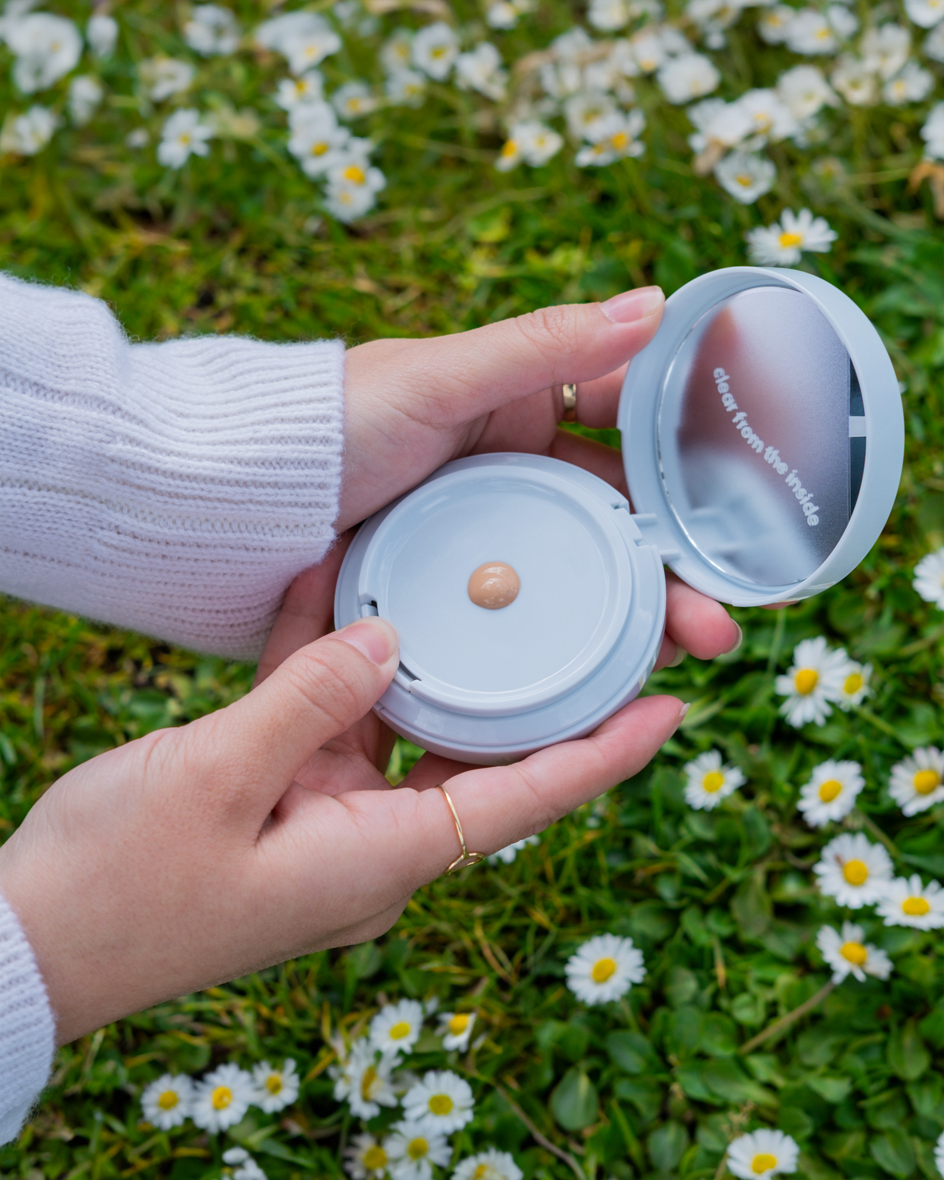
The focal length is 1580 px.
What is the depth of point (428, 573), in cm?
35.0
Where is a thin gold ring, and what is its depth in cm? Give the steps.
Position in the image: (465, 852)
Edge pixels: (440, 783), (467, 866)
Size in pixels = sqrt((467 - 440)^2 + (866 - 783)^2) = 87 px
Real size ≈ 1.8 cm
Depth = focal length * real size / size in pixels = 1580 * 1.8 / 87 = 32.7 cm
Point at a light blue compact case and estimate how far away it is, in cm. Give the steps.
Position in the image: (590, 564)
Edge pixels: (377, 706), (883, 347)
Size in pixels = sqrt((883 - 377)^2 + (706 - 347)^2) = 620 px
Real size ≈ 13.3 cm
Depth = focal length * real size / size in pixels = 1580 * 13.3 / 620 = 33.9 cm
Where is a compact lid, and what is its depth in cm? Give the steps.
Position in the image: (763, 434)
Edge pixels: (760, 604), (763, 269)
Size in pixels = sqrt((763 - 760)^2 + (604 - 269)^2) = 335 px
Real size ≈ 7.2 cm
Depth = focal length * real size / size in pixels = 1580 * 7.2 / 335 = 34.0 cm
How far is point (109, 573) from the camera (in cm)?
35.9
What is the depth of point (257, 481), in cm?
34.7
